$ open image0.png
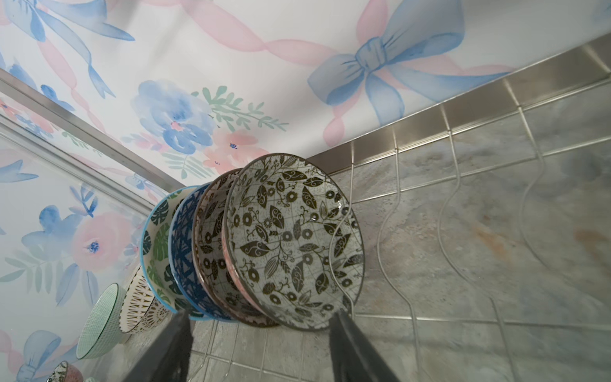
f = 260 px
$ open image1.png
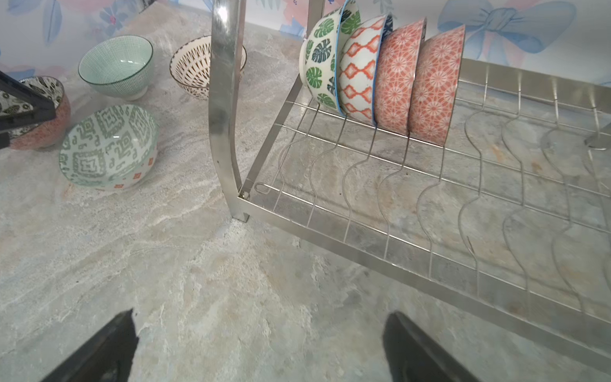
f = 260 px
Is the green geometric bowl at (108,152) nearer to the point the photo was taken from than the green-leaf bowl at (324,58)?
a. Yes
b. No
b. No
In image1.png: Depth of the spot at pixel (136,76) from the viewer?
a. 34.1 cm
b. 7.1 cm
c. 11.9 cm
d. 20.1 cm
a. 34.1 cm
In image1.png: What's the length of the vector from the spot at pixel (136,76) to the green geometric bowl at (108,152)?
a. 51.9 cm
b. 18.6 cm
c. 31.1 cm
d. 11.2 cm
d. 11.2 cm
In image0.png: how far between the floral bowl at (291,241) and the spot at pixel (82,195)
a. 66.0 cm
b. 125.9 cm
a. 66.0 cm
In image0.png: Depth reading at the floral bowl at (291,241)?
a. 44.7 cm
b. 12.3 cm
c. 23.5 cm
c. 23.5 cm
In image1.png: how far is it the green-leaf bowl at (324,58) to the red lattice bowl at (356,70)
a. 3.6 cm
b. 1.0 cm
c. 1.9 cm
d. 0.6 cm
a. 3.6 cm
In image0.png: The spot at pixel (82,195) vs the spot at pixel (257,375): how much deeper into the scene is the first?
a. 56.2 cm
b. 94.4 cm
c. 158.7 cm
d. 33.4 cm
d. 33.4 cm
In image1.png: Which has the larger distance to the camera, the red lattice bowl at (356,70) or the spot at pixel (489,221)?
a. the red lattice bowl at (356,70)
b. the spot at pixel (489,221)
b. the spot at pixel (489,221)
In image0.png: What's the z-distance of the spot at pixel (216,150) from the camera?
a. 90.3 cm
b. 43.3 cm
b. 43.3 cm
